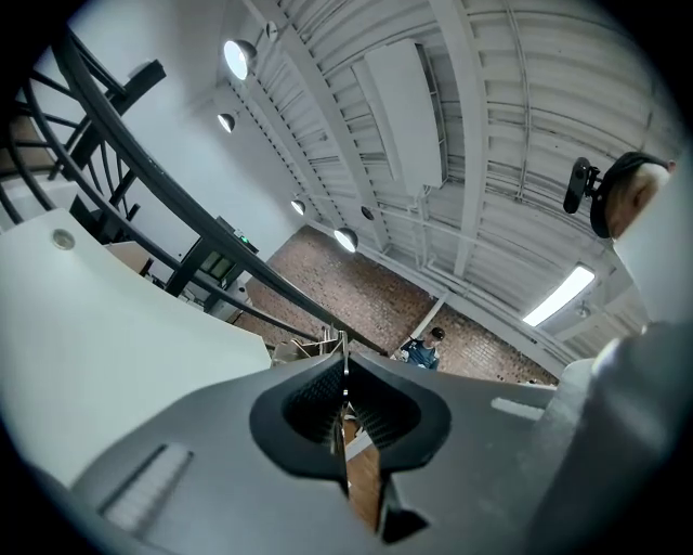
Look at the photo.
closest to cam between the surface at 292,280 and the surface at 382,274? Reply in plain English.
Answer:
Out of the surface at 292,280 and the surface at 382,274, closest to the camera is the surface at 382,274.
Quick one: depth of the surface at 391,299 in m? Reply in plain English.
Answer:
The surface at 391,299 lies at roughly 3.40 m from the camera.
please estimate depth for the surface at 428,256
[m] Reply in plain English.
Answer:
The distance from the camera to the surface at 428,256 is 2.99 m.
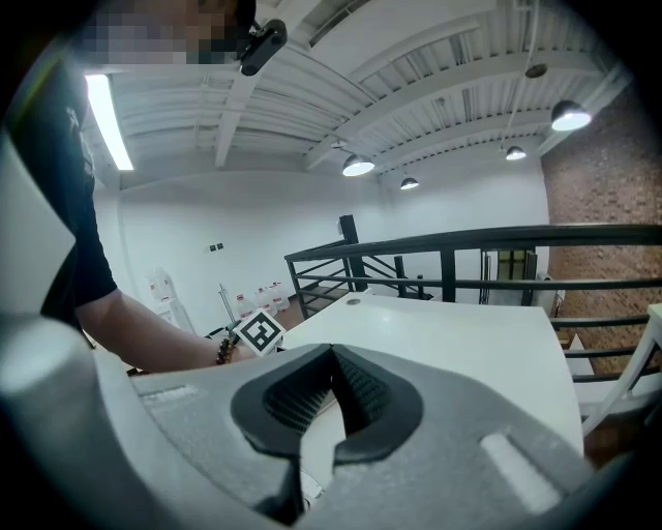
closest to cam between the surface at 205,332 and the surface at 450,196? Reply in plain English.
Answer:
Out of the surface at 205,332 and the surface at 450,196, closest to the camera is the surface at 205,332.
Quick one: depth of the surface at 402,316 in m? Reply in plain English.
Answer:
The surface at 402,316 lies at roughly 0.50 m from the camera.
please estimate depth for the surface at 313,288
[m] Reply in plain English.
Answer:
The distance from the camera to the surface at 313,288 is 2.24 m.
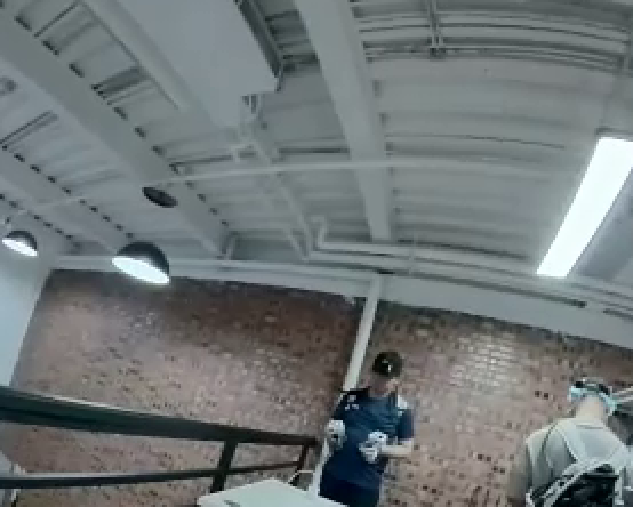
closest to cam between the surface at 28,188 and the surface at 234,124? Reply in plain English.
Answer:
Out of the surface at 28,188 and the surface at 234,124, closest to the camera is the surface at 234,124.
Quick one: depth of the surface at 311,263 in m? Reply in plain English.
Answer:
The surface at 311,263 lies at roughly 3.76 m from the camera.
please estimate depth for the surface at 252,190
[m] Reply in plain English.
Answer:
The distance from the camera to the surface at 252,190 is 3.46 m.
